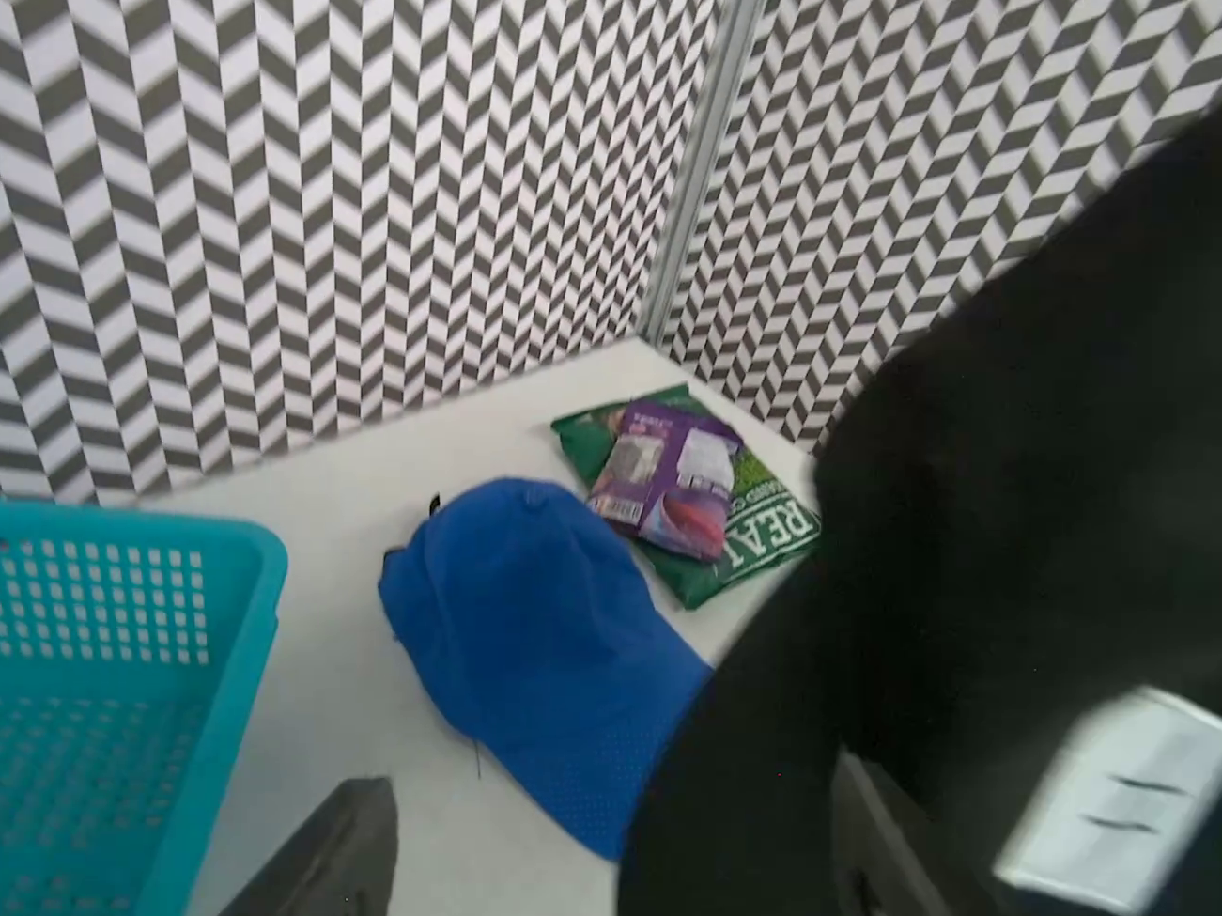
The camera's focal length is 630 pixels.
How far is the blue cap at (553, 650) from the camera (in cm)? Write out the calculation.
Actual size ≈ 16.0 cm
Opposite edges: (473, 738), (634, 564)
Apparent size = sqrt((634 - 473)^2 + (738 - 564)^2) = 237 px
Distance = focal length * actual size / apparent size = 630 * 16.0 / 237 = 42.5 cm
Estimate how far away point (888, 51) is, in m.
0.626
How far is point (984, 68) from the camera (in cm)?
57.8
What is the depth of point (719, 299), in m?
0.833
